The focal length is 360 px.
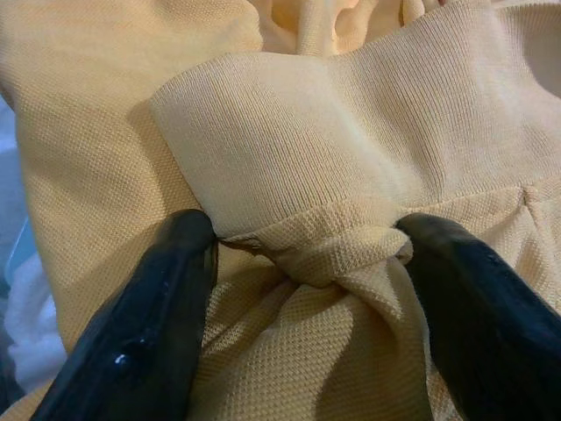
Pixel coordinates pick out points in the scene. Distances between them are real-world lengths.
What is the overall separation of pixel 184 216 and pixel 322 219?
35 mm

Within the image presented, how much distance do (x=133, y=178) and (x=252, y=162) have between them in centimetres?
3.7

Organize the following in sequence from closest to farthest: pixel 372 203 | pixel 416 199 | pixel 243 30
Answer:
pixel 372 203
pixel 416 199
pixel 243 30

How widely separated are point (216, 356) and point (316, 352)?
0.03 meters

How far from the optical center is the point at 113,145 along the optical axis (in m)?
0.10

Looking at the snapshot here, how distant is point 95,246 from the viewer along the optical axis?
0.10 metres

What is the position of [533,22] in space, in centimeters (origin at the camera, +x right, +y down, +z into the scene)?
(8.8, -6.6, 12.3)

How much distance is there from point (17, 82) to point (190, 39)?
59 millimetres

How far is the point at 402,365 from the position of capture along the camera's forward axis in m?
0.07

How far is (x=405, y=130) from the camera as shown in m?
0.11

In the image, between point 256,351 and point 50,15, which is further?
point 50,15

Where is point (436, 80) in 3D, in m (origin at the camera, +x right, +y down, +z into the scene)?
(0.048, -0.040, 0.109)

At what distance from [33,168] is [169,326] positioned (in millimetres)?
76

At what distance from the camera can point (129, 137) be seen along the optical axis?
0.338 feet

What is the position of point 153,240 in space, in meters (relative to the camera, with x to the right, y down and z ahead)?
(-0.030, 0.007, 0.082)

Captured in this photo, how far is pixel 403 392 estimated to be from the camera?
0.07 m

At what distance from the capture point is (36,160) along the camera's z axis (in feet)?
0.34

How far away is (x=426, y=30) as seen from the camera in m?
0.11

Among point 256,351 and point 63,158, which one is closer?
point 256,351

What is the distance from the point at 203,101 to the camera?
0.09 meters

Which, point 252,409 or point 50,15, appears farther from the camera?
point 50,15

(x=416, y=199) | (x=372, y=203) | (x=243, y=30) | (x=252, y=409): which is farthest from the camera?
(x=243, y=30)

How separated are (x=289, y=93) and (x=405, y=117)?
0.04 meters
